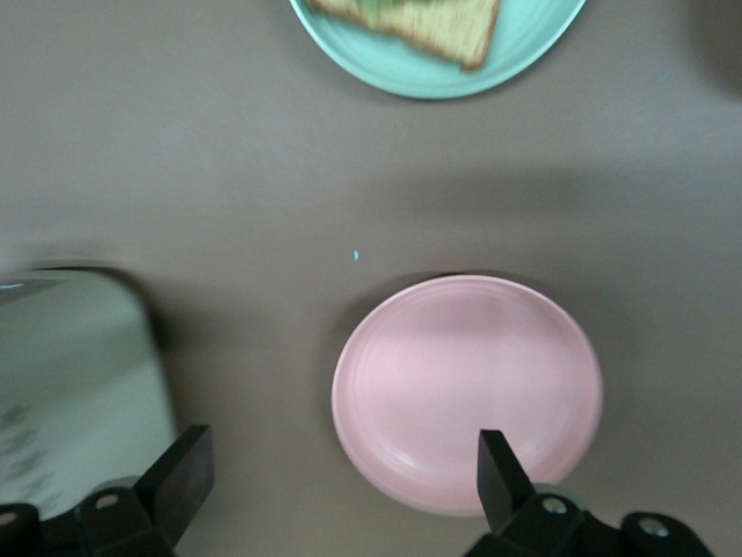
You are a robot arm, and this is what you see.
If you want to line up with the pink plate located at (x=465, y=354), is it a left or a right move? Right.
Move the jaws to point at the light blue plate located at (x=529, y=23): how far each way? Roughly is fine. Right 0.11 m; up 0.22 m.
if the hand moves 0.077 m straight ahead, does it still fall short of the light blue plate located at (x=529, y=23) Yes.
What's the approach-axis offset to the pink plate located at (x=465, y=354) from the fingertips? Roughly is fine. 0.19 m.
